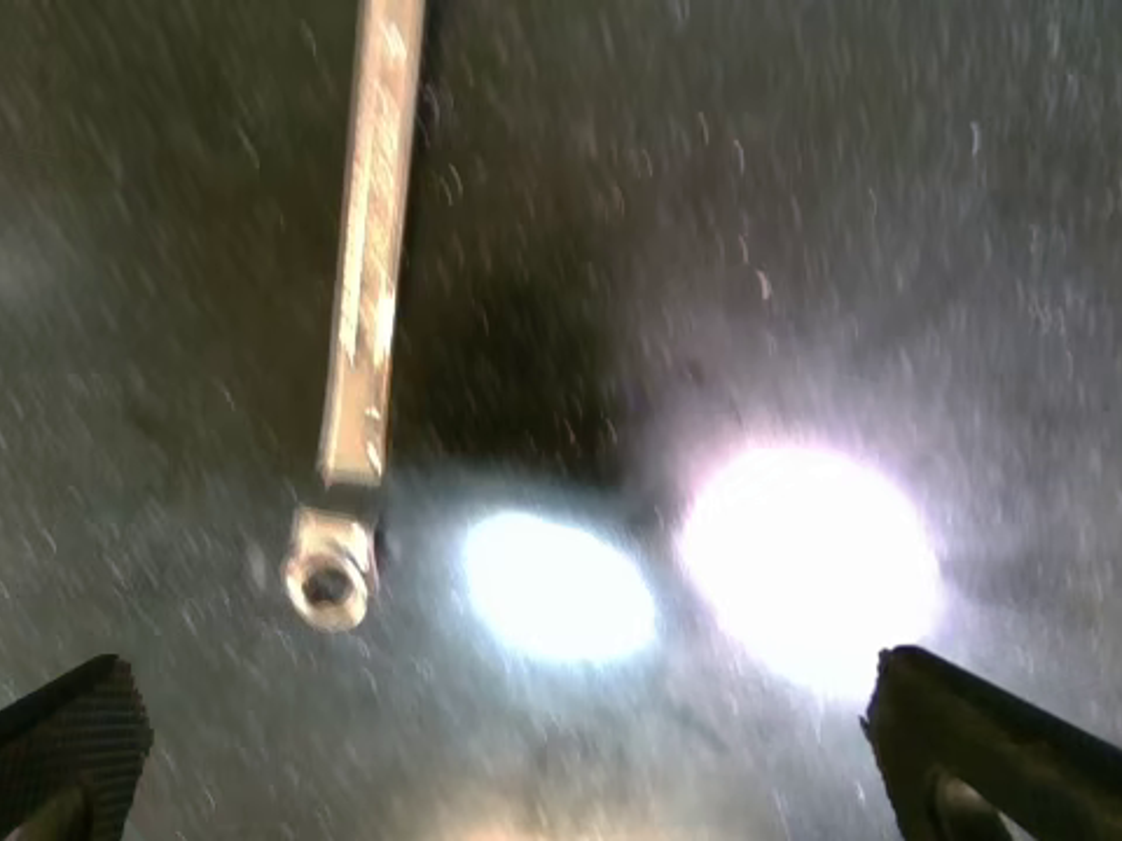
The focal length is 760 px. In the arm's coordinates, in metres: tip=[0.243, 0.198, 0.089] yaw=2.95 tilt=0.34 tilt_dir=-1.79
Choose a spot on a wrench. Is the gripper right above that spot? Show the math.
Wrench: at (370, 258)
Spot straight below the gripper: (508, 534)
Offset right in the picture ≈ -0.031 m
Offset up in the picture ≈ 0.062 m
Picture right, in the arm's axes = (cos(yaw), sin(yaw)) = (cos(2.95), sin(2.95)) = (-0.982, 0.190)
Picture up, in the arm's axes = (-sin(yaw), cos(yaw)) = (-0.190, -0.982)
Move = offset right * picture right + offset up * picture up = -0.031 * (-0.982, 0.190) + 0.062 * (-0.190, -0.982) = (0.019, -0.067) m
New position = tip + move = (0.243, 0.198) + (0.019, -0.067) = (0.262, 0.131) m
Length of the move = sqrt(0.019^2 + (-0.067)^2) = 0.070 m
Lined up (within 0.02 m)? 0.070 >= 0.02, so no
